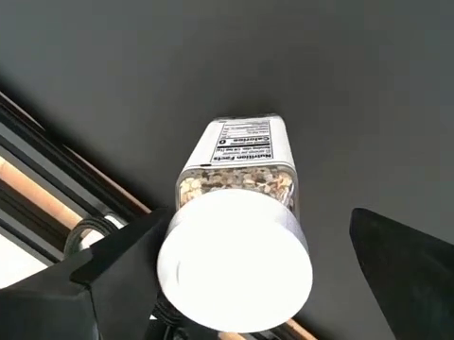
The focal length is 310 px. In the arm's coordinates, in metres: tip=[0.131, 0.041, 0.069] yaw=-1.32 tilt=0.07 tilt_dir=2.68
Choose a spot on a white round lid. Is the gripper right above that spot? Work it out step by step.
White round lid: at (235, 264)
Where the gripper would land: (258, 226)
Offset right in the picture ≈ -0.007 m
Offset up in the picture ≈ 0.005 m, ignoring height (the point only appears below the landing spot because of the viewpoint)
Picture right, in the arm's axes = (cos(yaw), sin(yaw)) = (cos(-1.32), sin(-1.32)) = (0.248, -0.969)
Picture up, in the arm's axes = (-sin(yaw), cos(yaw)) = (0.969, 0.248)
Move = offset right * picture right + offset up * picture up = -0.007 * (0.248, -0.969) + 0.005 * (0.969, 0.248) = (0.003, 0.008) m
Goal = tip + move = (0.131, 0.041) + (0.003, 0.008) = (0.134, 0.049) m
Length of the move = sqrt(0.003^2 + 0.008^2) = 0.009 m
Lined up (within 0.02 m)? 0.009 < 0.02, so yes
